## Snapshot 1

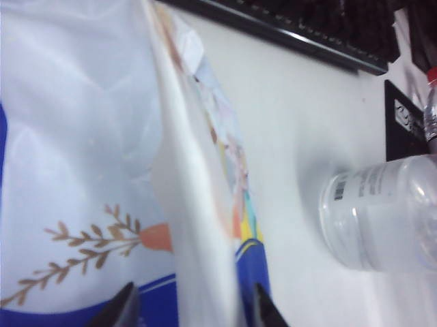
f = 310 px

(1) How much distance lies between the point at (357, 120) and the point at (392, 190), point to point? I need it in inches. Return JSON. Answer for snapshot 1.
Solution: {"answer_in": 5.5}
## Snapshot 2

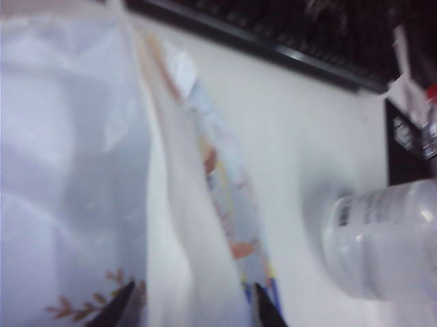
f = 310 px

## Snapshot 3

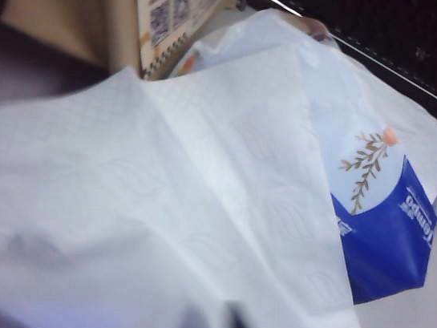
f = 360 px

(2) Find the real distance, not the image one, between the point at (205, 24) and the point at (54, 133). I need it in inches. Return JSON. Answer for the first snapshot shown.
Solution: {"answer_in": 5.5}
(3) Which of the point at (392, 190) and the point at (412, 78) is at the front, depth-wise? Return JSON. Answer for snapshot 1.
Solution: {"answer": "point at (392, 190)"}
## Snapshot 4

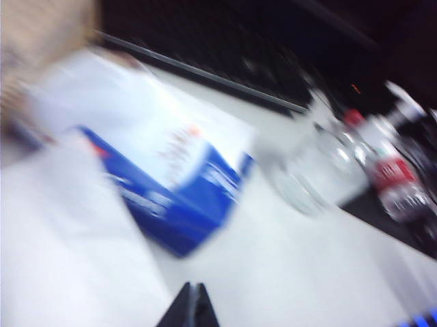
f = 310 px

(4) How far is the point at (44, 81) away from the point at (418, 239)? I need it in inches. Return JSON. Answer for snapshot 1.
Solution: {"answer_in": 9.0}
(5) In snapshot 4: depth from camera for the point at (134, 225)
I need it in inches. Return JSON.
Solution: {"answer_in": 8.8}
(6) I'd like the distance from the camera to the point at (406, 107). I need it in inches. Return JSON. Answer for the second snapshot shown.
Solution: {"answer_in": 16.7}
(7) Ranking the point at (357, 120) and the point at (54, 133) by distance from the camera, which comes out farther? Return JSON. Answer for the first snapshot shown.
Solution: {"answer": "point at (357, 120)"}
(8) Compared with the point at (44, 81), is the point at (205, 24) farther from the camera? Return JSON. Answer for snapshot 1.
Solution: {"answer": true}
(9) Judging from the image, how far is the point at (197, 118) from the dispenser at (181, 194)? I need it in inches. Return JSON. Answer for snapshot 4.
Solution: {"answer_in": 2.4}
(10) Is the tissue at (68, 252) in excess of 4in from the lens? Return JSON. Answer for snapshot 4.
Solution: {"answer": true}
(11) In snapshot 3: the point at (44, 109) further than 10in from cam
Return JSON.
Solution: {"answer": false}
